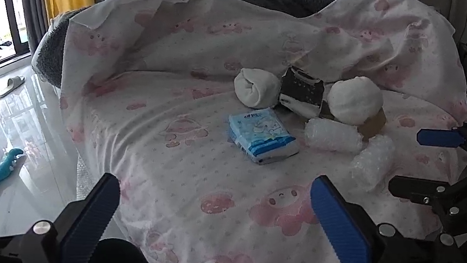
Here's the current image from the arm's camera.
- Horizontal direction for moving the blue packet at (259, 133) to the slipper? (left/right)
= left
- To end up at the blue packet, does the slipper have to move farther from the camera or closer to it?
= closer
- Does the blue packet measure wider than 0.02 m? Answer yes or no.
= Yes
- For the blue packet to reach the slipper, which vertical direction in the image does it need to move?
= up
